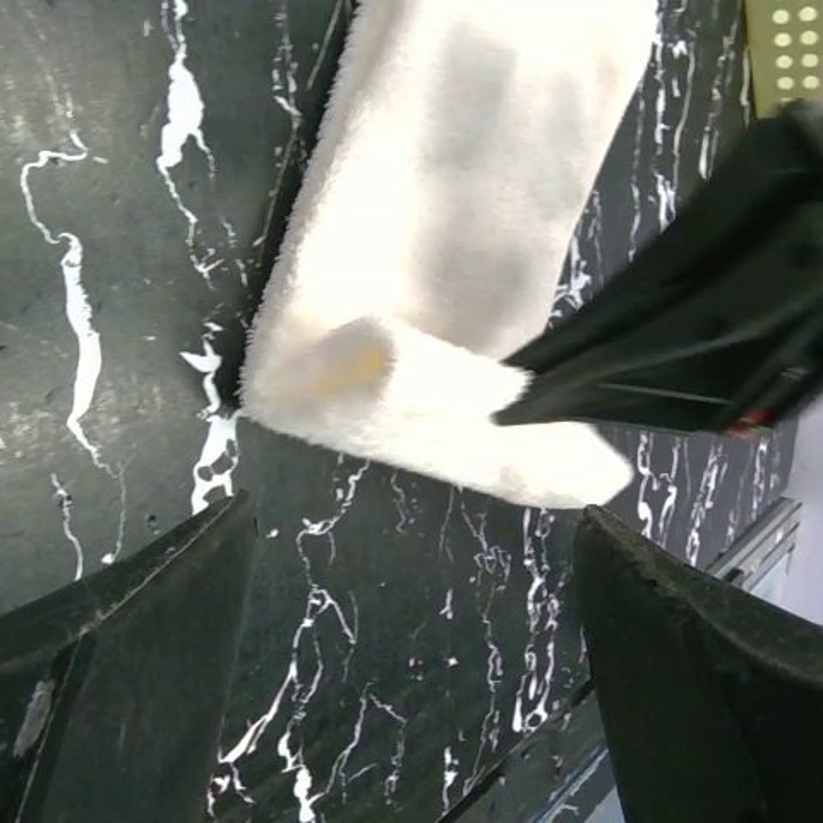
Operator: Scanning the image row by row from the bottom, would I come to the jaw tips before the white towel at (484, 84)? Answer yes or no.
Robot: Yes.
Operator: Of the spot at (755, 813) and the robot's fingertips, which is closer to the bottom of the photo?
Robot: The spot at (755, 813) is closer to the bottom edge than the robot's fingertips.
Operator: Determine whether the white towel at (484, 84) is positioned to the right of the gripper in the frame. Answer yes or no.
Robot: yes
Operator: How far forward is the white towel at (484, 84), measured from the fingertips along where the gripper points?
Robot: That'd be 18.2 centimeters.
